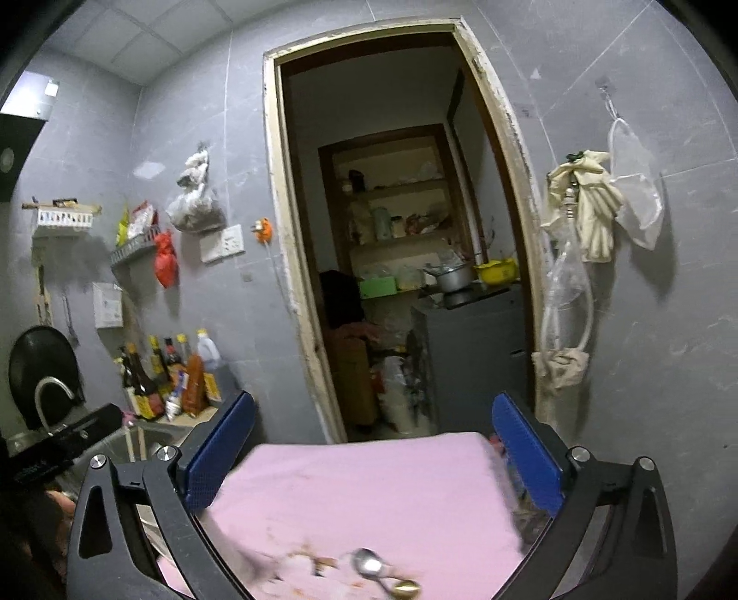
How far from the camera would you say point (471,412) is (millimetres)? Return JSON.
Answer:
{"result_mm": 1163}
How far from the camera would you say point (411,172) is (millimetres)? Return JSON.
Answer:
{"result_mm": 1965}
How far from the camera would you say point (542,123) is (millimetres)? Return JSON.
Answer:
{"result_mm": 604}
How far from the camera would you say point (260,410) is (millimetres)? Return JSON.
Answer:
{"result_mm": 862}
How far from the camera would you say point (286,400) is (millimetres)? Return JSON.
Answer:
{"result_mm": 847}
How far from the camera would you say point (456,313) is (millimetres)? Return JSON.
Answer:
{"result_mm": 1103}
